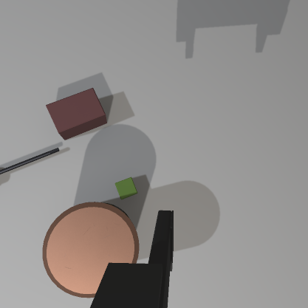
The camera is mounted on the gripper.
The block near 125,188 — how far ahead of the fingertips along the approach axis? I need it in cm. 18.3
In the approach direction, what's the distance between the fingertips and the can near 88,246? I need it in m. 0.076
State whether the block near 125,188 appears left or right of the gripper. left
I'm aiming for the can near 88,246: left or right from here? left
